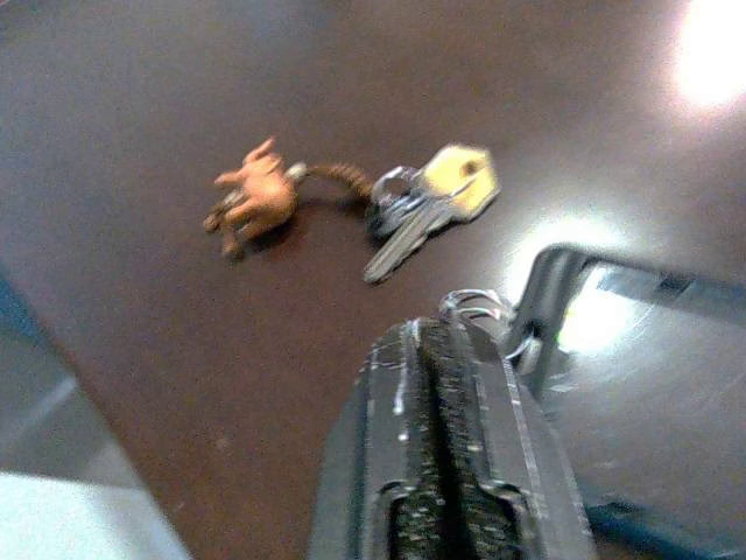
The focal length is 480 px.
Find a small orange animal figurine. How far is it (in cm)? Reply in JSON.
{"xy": [260, 203], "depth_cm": 15.8}
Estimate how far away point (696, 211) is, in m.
0.136
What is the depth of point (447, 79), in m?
0.184
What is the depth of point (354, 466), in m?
0.065
